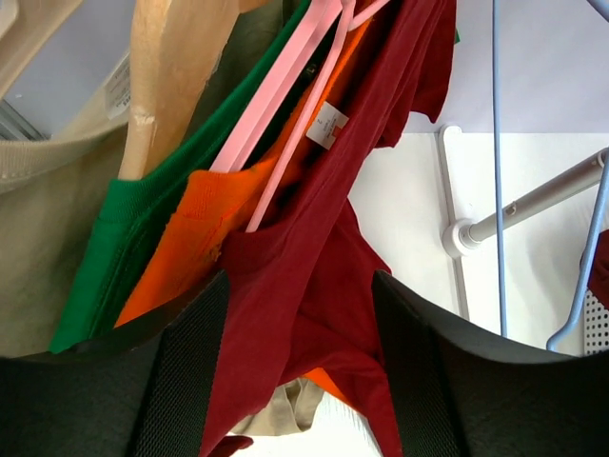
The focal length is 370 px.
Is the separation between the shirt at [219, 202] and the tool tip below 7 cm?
Yes.
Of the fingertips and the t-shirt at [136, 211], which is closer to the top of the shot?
The t-shirt at [136, 211].
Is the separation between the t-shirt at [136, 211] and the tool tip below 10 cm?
Yes.
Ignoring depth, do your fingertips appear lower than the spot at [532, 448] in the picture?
No.
